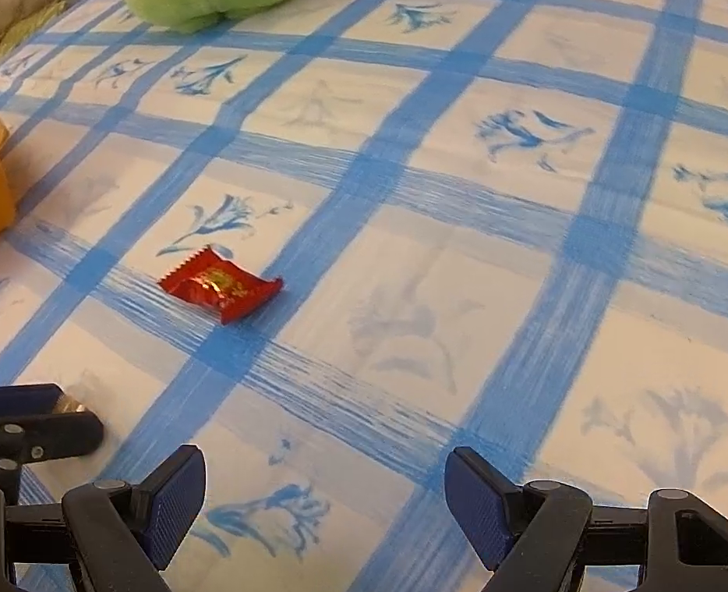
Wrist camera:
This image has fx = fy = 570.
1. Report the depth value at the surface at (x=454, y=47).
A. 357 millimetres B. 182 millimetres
A.
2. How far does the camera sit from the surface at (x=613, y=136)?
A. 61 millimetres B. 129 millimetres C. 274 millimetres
C.
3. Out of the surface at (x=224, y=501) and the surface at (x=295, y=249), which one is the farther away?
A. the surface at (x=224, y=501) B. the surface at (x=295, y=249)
B.
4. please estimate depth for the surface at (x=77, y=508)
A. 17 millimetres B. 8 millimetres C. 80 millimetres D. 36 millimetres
C.
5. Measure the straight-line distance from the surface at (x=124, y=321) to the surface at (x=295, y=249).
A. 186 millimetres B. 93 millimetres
B.
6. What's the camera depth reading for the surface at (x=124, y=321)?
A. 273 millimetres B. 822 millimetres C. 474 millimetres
A.
